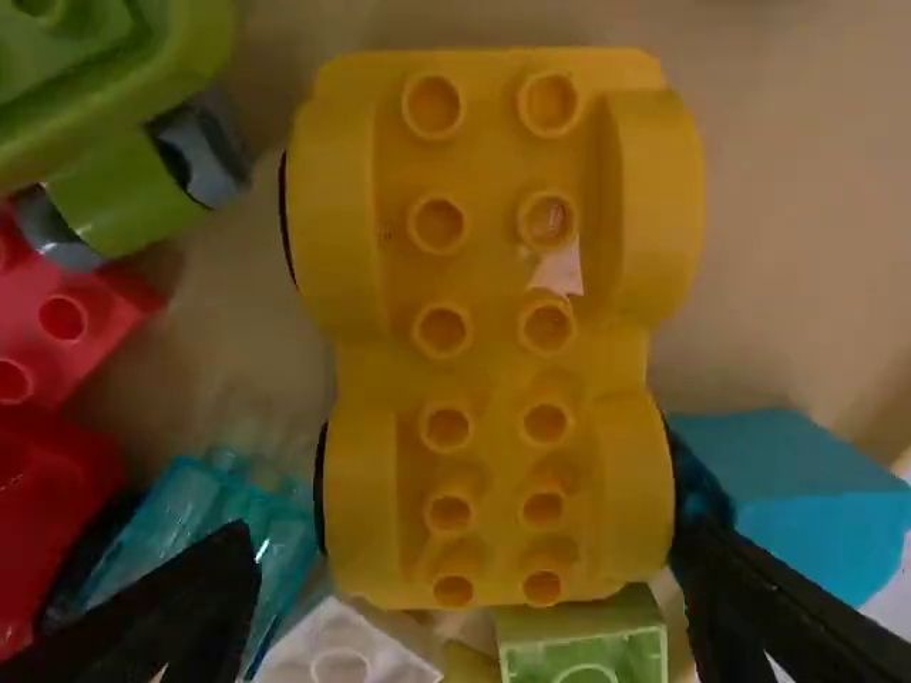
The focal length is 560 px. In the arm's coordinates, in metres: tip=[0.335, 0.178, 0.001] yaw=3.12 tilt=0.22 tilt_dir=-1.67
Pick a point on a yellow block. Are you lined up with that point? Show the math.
Yellow block: at (494, 207)
Where the gripper would land: (470, 548)
Offset right in the picture ≈ 0.004 m
Offset up in the picture ≈ 0.056 m
Picture right, in the arm's axes = (cos(yaw), sin(yaw)) = (cos(3.12), sin(3.12)) = (-1.000, 0.022)
Picture up, in the arm's axes = (-sin(yaw), cos(yaw)) = (-0.022, -1.000)
Move = offset right × picture right + offset up × picture up = 0.004 × (-1.000, 0.022) + 0.056 × (-0.022, -1.000) = (-0.005, -0.056) m
Goal = tip + move = (0.335, 0.178) + (-0.005, -0.056) = (0.330, 0.122) m
Distance to move = √((-0.005)² + (-0.056)²) = 0.056 m
Lined up (within 0.02 m)? 0.056 ≥ 0.02, so no
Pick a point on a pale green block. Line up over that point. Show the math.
Pale green block: at (605, 641)
Where the gripper would land: (470, 548)
Offset right in the picture ≈ 0.026 m
Offset up in the picture ≈ -0.023 m
Picture right, in the arm's axes = (cos(yaw), sin(yaw)) = (cos(3.12), sin(3.12)) = (-1.000, 0.022)
Picture up, in the arm's axes = (-sin(yaw), cos(yaw)) = (-0.022, -1.000)
Move = offset right × picture right + offset up × picture up = 0.026 × (-1.000, 0.022) + (-0.023) × (-0.022, -1.000) = (-0.025, 0.024) m
Goal = tip + move = (0.335, 0.178) + (-0.025, 0.024) = (0.310, 0.202) m
Distance to move = √((-0.025)² + 0.024²) = 0.035 m
Lined up to begin with (within 0.02 m)? 0.035 ≥ 0.02, so no
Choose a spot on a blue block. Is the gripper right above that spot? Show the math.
Blue block: at (812, 498)
Where the gripper would land: (470, 548)
Offset right in the picture ≈ 0.055 m
Offset up in the picture ≈ 0.011 m
Picture right, in the arm's axes = (cos(yaw), sin(yaw)) = (cos(3.12), sin(3.12)) = (-1.000, 0.022)
Picture up, in the arm's axes = (-sin(yaw), cos(yaw)) = (-0.022, -1.000)
Move = offset right × picture right + offset up × picture up = 0.055 × (-1.000, 0.022) + 0.011 × (-0.022, -1.000) = (-0.055, -0.010) m
Goal = tip + move = (0.335, 0.178) + (-0.055, -0.010) = (0.280, 0.168) m
Distance to move = √((-0.055)² + (-0.010)²) = 0.056 m
Lined up (within 0.02 m)? 0.056 ≥ 0.02, so no
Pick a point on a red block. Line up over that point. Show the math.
Red block: at (64, 319)
Where the gripper would land: (470, 548)
Offset right in the picture ≈ -0.073 m
Offset up in the picture ≈ 0.037 m
Picture right, in the arm's axes = (cos(yaw), sin(yaw)) = (cos(3.12), sin(3.12)) = (-1.000, 0.022)
Picture up, in the arm's axes = (-sin(yaw), cos(yaw)) = (-0.022, -1.000)
Move = offset right × picture right + offset up × picture up = -0.073 × (-1.000, 0.022) + 0.037 × (-0.022, -1.000) = (0.072, -0.039) m
Goal = tip + move = (0.335, 0.178) + (0.072, -0.039) = (0.407, 0.139) m
Distance to move = √(0.072² + (-0.039)²) = 0.082 m
Lined up to begin with (within 0.02 m)? 0.082 ≥ 0.02, so no
